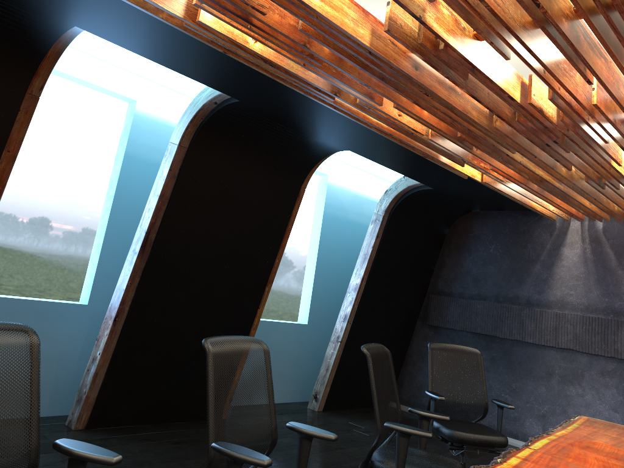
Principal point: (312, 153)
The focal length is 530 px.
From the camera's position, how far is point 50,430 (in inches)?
186

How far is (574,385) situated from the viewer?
6.61m

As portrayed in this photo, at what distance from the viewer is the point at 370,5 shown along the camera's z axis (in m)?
3.86

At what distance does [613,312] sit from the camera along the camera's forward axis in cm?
654

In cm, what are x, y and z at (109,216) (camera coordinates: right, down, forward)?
(-215, 67, 569)

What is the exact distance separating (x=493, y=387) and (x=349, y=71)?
5742 millimetres

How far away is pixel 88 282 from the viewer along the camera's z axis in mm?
5585

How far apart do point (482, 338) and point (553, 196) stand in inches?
100

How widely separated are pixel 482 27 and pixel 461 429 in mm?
3517

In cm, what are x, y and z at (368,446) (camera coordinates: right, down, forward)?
(61, 316, 575)

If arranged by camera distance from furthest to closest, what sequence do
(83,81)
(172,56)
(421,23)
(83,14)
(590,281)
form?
(590,281)
(83,81)
(172,56)
(83,14)
(421,23)

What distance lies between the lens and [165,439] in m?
4.94

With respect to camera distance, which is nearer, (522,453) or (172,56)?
(522,453)

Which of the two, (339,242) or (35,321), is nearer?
(35,321)

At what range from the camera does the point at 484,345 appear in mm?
7496

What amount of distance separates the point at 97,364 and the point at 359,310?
353cm

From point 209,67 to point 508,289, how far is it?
5545 millimetres

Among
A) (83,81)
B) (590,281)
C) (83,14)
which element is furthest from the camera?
(590,281)

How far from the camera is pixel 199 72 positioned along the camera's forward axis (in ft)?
13.7

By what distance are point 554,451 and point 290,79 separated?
2857mm

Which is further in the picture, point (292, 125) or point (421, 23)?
point (292, 125)

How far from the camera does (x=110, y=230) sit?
224 inches

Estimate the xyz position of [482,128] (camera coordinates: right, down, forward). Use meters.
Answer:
(1.33, -0.20, 4.18)
